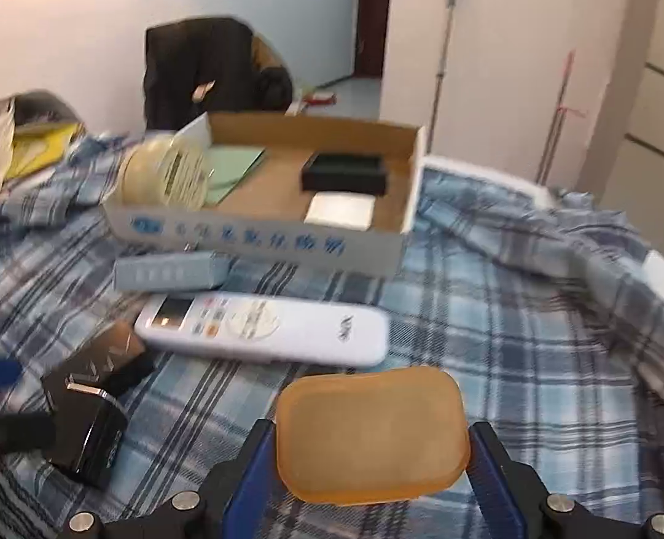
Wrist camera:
**Question:** At what distance from the camera does the grey-blue box at pixel (171, 271) appear? A rough figure will do.
**Answer:** 20 centimetres

**Question:** At what distance from the camera does the spot at pixel (353, 45) appear? A rough figure will do.
**Answer:** 385 centimetres

**Question:** At what distance from the camera does the open cardboard box at pixel (260, 233) appear? A rough figure will do.
**Answer:** 24 centimetres

**Question:** At what distance from the camera does the white block at pixel (340, 210) appear? A rough figure will do.
**Answer:** 27 centimetres

**Question:** At what distance from the camera does the blue plaid cloth at pixel (493, 313) appear? A rough figure will do.
**Answer:** 23 centimetres

**Question:** At what distance from the camera does the tape roll at pixel (164, 174) appear? A rough figure will do.
**Answer:** 25 centimetres

**Question:** State how much farther from the camera the black jacket at pixel (210, 70) is than the orange plastic lid-like box at pixel (370, 433). A rough figure will do.
**Answer:** 121 centimetres

**Question:** For this image, determine the depth of the white remote at pixel (263, 328). A rough figure will do.
**Answer:** 19 centimetres

